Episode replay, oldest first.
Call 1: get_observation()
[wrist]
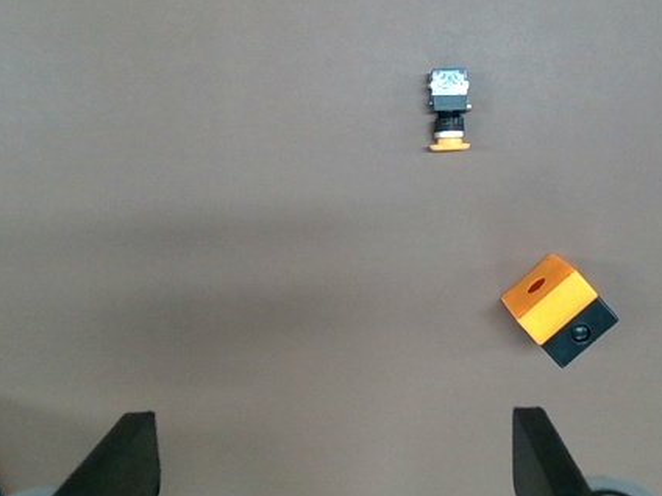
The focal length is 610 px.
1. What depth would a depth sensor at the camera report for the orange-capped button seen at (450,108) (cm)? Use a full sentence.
The orange-capped button seen at (450,108) is at a depth of 55.6 centimetres.
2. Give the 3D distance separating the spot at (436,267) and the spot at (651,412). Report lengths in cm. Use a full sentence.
A straight line from the spot at (436,267) to the spot at (651,412) would be 28.4 centimetres long.
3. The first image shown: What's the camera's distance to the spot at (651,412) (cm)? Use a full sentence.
The spot at (651,412) appears at a camera distance of 63.6 centimetres.
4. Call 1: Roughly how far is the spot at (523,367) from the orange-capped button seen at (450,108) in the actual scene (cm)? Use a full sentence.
The 3D distance between the spot at (523,367) and the orange-capped button seen at (450,108) comes to 28.4 centimetres.
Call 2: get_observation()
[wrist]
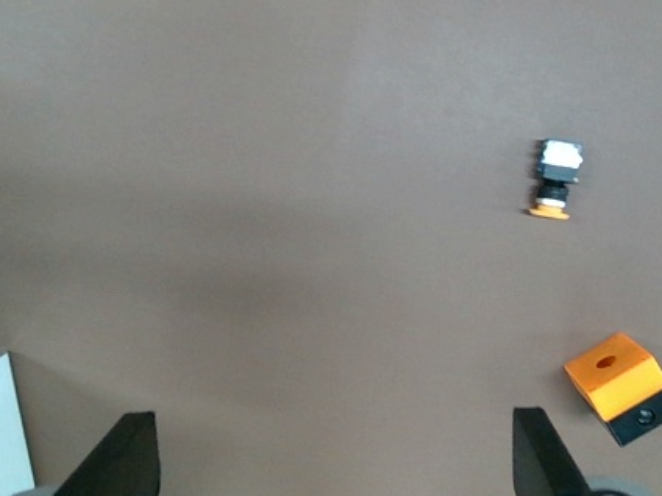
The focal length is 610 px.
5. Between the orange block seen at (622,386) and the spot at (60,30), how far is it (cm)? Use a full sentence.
The distance separating the spot at (60,30) and the orange block seen at (622,386) is roughly 64.7 centimetres.
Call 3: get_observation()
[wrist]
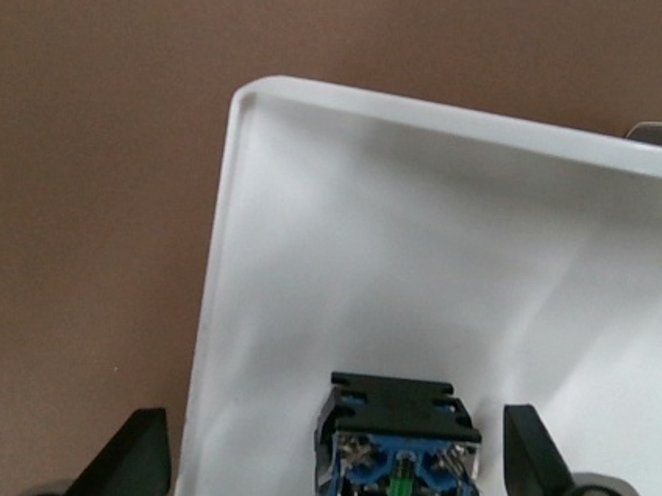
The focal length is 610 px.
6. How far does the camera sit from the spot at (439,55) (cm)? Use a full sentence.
Looking through the camera, the spot at (439,55) is about 28.0 centimetres away.
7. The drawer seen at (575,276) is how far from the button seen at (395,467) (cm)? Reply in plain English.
Straight-line distance, the button seen at (395,467) to the drawer seen at (575,276): 7.1 centimetres.
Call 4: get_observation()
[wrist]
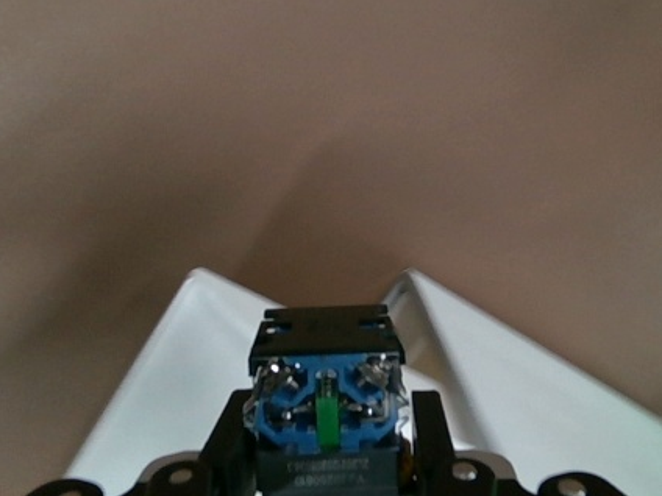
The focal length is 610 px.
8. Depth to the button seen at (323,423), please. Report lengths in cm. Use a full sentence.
The image puts the button seen at (323,423) at a depth of 13.4 centimetres.
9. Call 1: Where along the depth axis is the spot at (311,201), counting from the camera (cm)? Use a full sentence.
Along the camera's viewing axis, the spot at (311,201) is 61.1 centimetres out.
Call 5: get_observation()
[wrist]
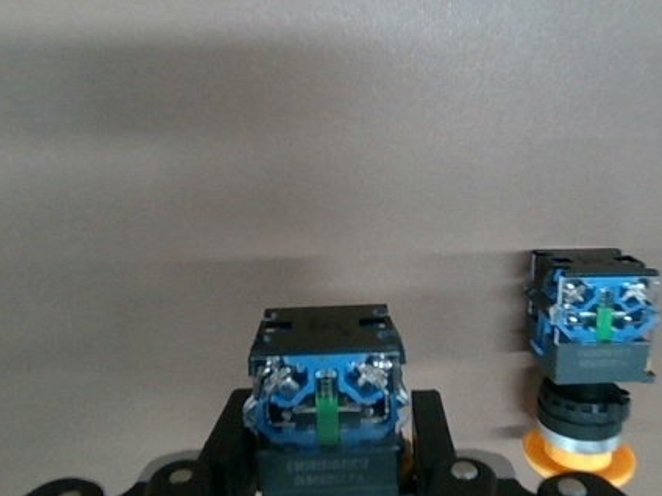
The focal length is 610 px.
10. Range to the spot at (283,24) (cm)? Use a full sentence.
In camera coordinates, the spot at (283,24) has a depth of 18.1 centimetres.
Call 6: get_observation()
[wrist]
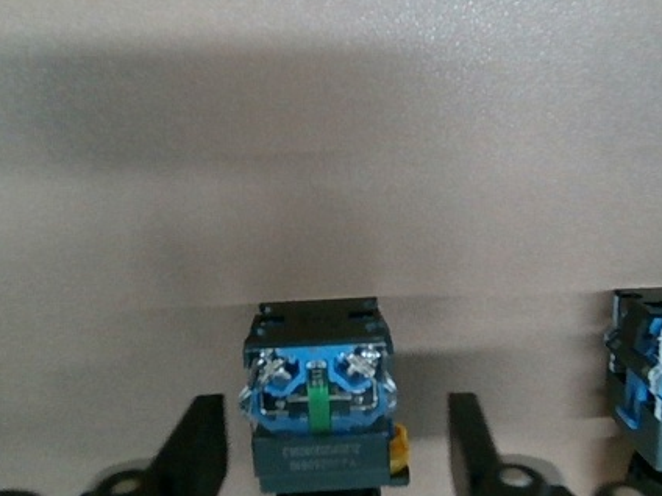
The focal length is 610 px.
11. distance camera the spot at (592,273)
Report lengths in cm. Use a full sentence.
In camera coordinates, the spot at (592,273) has a depth of 15.8 centimetres.
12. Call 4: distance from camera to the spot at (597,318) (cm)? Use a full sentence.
The range from the camera to the spot at (597,318) is 55.5 centimetres.
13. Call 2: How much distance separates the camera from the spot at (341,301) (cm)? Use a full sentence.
From the lens, the spot at (341,301) is about 63.7 centimetres away.
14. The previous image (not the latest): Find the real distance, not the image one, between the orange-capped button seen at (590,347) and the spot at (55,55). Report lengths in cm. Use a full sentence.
Taking depth into account, the orange-capped button seen at (590,347) and the spot at (55,55) are 18.7 centimetres apart.
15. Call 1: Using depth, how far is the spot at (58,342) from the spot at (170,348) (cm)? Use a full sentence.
The segment joining the spot at (58,342) and the spot at (170,348) has a length of 11.8 centimetres.
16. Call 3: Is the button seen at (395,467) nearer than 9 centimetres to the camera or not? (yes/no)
no
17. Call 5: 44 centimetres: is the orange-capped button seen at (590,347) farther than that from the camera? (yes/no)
no
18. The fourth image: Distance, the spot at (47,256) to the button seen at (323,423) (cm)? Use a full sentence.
Measured in 3D, the distance from the spot at (47,256) to the button seen at (323,423) is 41.2 centimetres.
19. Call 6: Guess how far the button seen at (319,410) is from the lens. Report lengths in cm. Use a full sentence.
The estimated depth of the button seen at (319,410) from the camera is 13.9 centimetres.
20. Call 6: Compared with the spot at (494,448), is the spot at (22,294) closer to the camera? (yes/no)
no
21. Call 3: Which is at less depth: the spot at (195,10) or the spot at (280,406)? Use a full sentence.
In the comparison between the spot at (195,10) and the spot at (280,406), the closer to the camera is the spot at (280,406).
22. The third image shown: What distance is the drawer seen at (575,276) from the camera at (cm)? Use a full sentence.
The scene depth at the drawer seen at (575,276) is 16.2 centimetres.
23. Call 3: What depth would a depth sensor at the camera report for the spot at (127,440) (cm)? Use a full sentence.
Along the camera's viewing axis, the spot at (127,440) is 13.9 centimetres out.
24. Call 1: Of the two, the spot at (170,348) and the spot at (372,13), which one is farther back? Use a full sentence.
For the spot at (170,348) versus the spot at (372,13), the deeper object is the spot at (170,348).
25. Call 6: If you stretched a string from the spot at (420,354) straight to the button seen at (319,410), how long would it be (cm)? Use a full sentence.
Between the spot at (420,354) and the button seen at (319,410), the distance is 3.8 centimetres.
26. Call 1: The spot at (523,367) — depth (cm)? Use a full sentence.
In camera coordinates, the spot at (523,367) has a depth of 63.4 centimetres.
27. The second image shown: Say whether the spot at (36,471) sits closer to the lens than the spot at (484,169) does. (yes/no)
no
